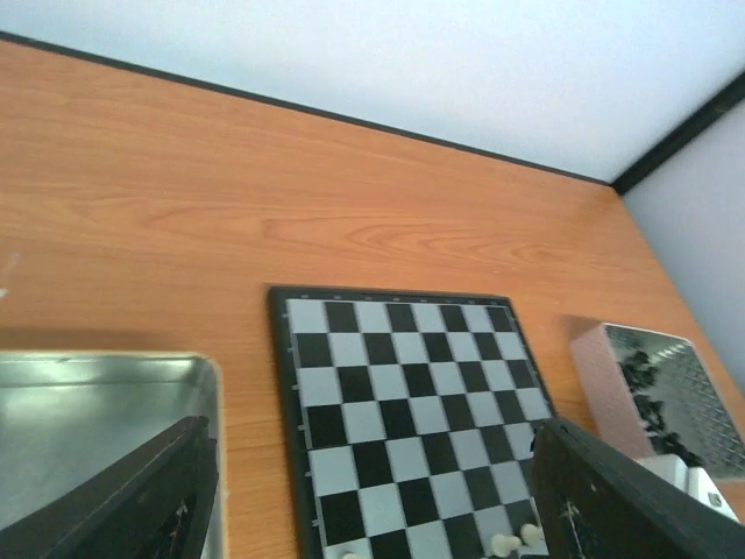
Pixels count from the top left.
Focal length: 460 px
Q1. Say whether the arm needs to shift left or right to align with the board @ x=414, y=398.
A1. Right

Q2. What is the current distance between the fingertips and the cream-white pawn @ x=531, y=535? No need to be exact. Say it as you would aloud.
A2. Thirty-five centimetres

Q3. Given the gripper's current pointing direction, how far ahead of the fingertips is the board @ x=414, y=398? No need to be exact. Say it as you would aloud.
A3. Twenty-five centimetres

